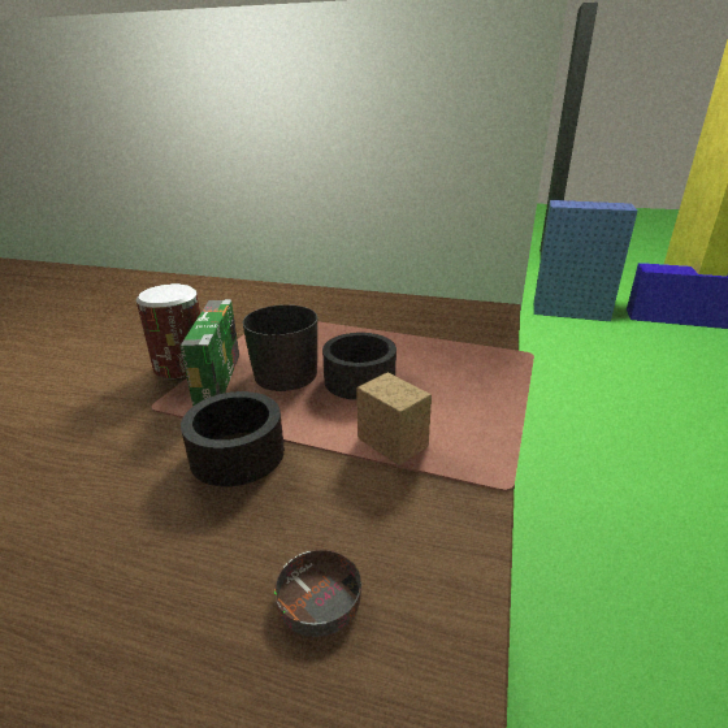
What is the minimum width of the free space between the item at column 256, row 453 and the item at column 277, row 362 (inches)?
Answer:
2.9 inches
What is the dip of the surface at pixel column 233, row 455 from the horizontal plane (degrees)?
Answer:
90 degrees
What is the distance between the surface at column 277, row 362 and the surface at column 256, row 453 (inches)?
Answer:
6.3 inches
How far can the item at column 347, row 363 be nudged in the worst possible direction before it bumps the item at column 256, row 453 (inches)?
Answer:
4.0 inches
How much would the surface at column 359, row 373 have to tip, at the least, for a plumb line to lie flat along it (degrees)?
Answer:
0 degrees
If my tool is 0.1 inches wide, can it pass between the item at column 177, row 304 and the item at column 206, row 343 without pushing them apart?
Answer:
Yes
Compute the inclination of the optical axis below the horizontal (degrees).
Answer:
29 degrees
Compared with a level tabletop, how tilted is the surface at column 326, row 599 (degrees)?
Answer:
0 degrees
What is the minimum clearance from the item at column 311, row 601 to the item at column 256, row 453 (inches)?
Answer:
4.5 inches
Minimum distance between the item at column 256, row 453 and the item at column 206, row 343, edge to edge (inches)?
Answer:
1.9 inches
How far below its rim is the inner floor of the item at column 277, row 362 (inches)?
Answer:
3.1 inches
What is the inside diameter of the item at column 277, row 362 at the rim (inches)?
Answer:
3.6 inches
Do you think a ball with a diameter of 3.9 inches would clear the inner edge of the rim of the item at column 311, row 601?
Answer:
No
